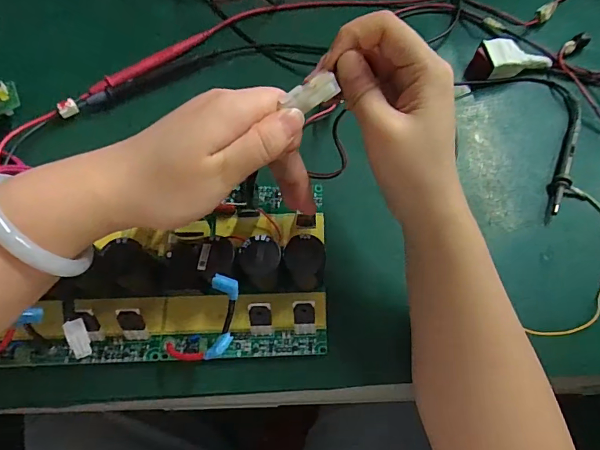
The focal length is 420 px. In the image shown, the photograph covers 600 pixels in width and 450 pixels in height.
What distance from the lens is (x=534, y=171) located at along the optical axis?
365 millimetres

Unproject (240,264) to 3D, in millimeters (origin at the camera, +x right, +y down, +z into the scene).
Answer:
(-39, 27, 292)

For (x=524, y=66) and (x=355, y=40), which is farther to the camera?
(x=524, y=66)

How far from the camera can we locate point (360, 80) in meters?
0.241

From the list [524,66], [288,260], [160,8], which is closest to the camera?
[288,260]

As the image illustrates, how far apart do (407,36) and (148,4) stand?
32.4 cm

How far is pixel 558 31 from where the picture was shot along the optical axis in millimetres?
414

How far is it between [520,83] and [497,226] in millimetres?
156

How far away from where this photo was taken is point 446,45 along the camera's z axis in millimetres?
412

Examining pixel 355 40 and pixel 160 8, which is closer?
pixel 355 40

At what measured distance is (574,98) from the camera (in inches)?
15.26

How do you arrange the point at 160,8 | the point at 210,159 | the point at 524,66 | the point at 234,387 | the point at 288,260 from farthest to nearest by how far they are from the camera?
the point at 160,8
the point at 524,66
the point at 234,387
the point at 288,260
the point at 210,159

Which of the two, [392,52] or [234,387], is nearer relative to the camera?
[392,52]

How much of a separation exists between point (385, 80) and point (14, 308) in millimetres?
236

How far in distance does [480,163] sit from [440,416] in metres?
0.217

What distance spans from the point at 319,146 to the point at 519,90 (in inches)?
8.01

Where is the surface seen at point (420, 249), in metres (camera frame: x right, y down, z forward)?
(0.077, 0.016, 0.265)

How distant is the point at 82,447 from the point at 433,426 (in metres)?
0.397

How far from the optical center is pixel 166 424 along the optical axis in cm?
57.7

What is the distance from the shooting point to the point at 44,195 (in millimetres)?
205

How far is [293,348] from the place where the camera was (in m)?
0.318

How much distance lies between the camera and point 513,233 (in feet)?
1.141

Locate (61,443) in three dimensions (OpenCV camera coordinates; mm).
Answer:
(-261, 241, 494)
